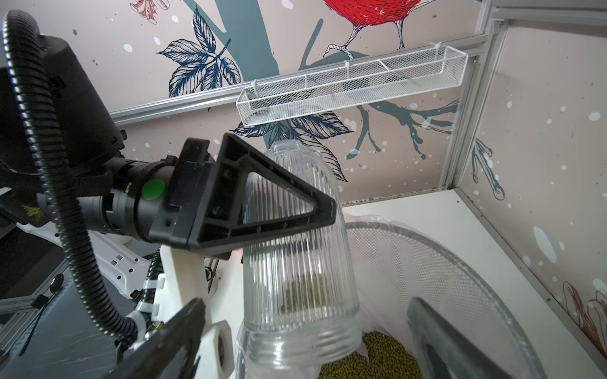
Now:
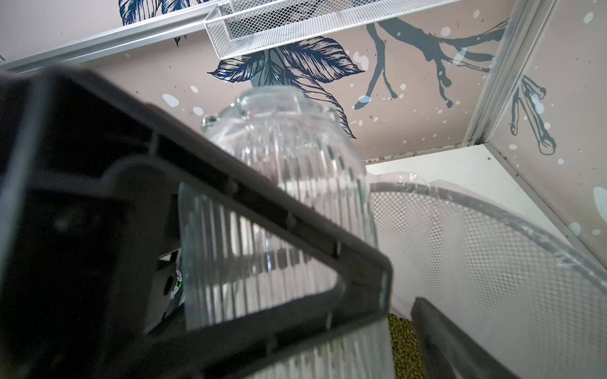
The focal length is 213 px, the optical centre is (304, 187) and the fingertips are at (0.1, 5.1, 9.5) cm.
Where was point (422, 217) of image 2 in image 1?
[387, 246]
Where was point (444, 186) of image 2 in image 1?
[397, 225]
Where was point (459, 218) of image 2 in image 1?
[408, 246]
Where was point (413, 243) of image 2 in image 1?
[385, 265]
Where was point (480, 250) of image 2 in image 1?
[423, 268]
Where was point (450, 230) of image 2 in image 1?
[404, 254]
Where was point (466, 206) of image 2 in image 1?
[410, 237]
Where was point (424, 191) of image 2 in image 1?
[385, 228]
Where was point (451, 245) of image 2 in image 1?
[407, 266]
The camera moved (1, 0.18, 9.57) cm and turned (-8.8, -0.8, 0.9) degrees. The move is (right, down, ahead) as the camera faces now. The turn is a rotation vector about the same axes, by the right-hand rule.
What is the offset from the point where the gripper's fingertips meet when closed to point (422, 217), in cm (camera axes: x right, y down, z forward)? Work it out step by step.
In image 1: (387, 246)
Lens distortion: small
Without the rotation = (387, 246) rotated by (8.8, 0.8, -0.9) degrees = (389, 211)
Parallax in x = 389 - 422 = -33 px
Pixels from centre = 389 - 304 = 85 px
Depth = (focal length * move right - pixels from centre * move ahead) / parallax = (213 * 1 - 85 * 9.57) / (-33) = (213 - 813.45) / (-33) = -600.45 / (-33) = 18.2 cm
Right of the camera: about 10.1 cm
Down from the camera: about 2.4 cm
From the fingertips = (right, down, depth) - fingertips = (10.1, 2.4, 18.2) - (0.1, 5.1, 9.5) = (10.0, -2.7, 8.7) cm
If I closed now, would that point be between the fingertips? no
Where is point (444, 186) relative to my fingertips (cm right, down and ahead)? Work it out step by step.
In image 1: (397, 225)
Lens distortion: small
Without the rotation = (397, 225) rotated by (8.8, 0.8, -0.9) degrees = (399, 191)
Parallax in x = 399 - 444 = -45 px
Pixels from centre = 399 - 304 = 95 px
Depth = (focal length * move right - pixels from centre * move ahead) / parallax = (213 * 1 - 95 * 9.57) / (-45) = (213 - 909.15) / (-45) = -696.15 / (-45) = 15.5 cm
Right of the camera = (x - centre x) * depth / focal length = (444 - 304) * 15.5 / 213 = 10.2 cm
Down from the camera = (y - centre y) * depth / focal length = (186 - 187) * 15.5 / 213 = -0.1 cm
From the fingertips = (right, down, depth) - fingertips = (10.2, -0.1, 15.5) - (0.1, 5.1, 9.5) = (10.1, -5.2, 6.0) cm
If I closed now, would that point be between the fingertips? no
